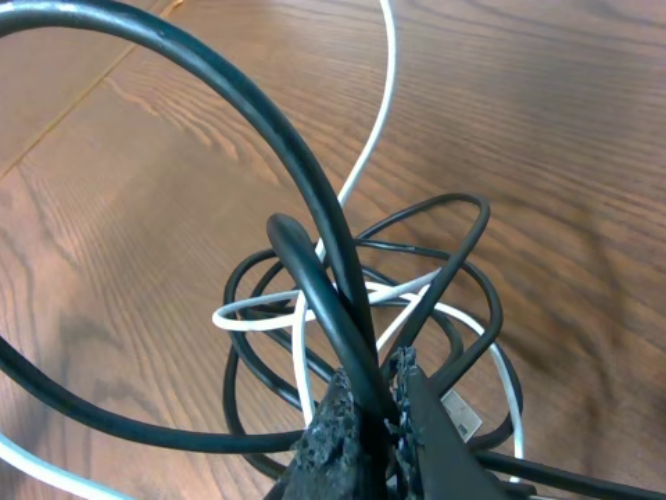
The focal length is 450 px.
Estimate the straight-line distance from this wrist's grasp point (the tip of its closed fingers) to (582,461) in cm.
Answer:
13.8

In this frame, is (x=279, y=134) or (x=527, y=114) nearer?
(x=279, y=134)

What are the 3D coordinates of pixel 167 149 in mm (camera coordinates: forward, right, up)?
(526, -188, 115)

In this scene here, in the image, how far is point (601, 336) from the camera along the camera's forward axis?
198mm

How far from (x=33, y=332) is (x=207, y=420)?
0.879 feet

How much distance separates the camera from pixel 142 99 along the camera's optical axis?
2.124ft

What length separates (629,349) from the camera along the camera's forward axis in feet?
0.623

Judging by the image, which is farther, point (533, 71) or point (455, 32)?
point (455, 32)

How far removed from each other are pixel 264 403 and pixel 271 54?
40.6 cm

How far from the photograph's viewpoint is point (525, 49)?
32.1 centimetres

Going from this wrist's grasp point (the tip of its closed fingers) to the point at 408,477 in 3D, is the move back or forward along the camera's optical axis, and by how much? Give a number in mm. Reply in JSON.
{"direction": "back", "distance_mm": 35}

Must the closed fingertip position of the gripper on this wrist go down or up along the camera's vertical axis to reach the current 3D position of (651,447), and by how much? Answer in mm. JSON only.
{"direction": "down", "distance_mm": 44}

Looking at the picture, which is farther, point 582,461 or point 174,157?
point 174,157

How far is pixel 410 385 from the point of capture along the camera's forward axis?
79 millimetres

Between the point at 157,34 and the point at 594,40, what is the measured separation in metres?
0.315

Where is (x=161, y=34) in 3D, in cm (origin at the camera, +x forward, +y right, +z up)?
(8.2, -3.0, 3.8)

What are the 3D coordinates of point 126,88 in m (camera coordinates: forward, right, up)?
(0.706, -0.312, 0.247)

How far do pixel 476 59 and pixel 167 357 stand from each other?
0.327 meters

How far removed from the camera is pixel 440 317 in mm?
240

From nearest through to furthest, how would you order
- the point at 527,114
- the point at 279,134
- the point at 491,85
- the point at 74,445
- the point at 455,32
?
the point at 279,134
the point at 527,114
the point at 491,85
the point at 74,445
the point at 455,32

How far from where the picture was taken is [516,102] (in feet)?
0.980

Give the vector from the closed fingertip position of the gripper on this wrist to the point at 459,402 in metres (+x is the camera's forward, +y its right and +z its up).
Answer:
(0.121, 0.055, -0.040)

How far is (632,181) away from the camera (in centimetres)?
22.8

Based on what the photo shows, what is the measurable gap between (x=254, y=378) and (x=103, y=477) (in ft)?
0.417

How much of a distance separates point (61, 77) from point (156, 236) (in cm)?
50.5

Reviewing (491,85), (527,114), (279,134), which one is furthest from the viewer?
(491,85)

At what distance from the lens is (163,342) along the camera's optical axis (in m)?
0.353
